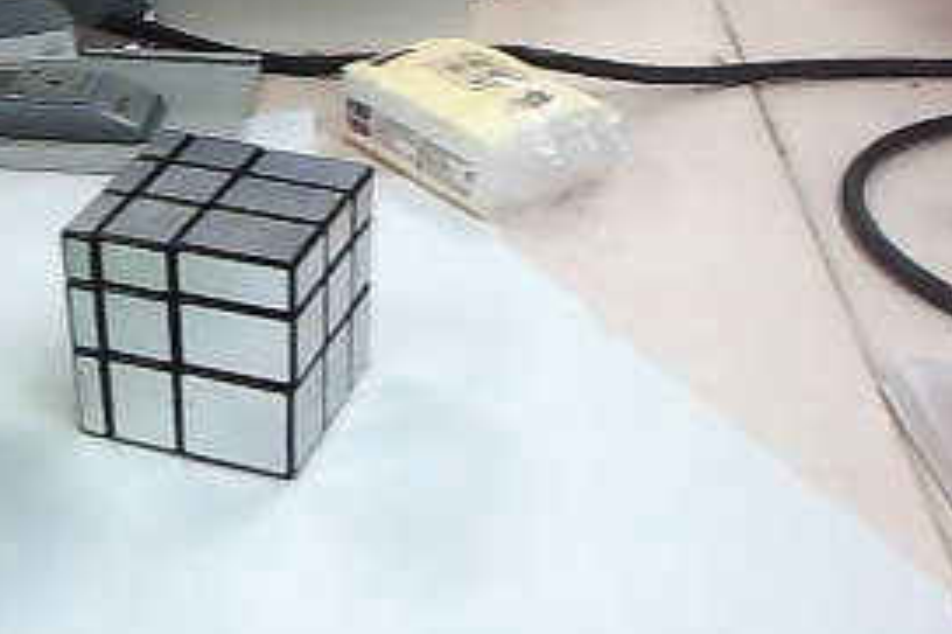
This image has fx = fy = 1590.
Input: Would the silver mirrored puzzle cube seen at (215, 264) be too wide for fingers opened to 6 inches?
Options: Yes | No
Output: No
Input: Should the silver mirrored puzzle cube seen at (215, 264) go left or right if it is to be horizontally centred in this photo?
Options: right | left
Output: right
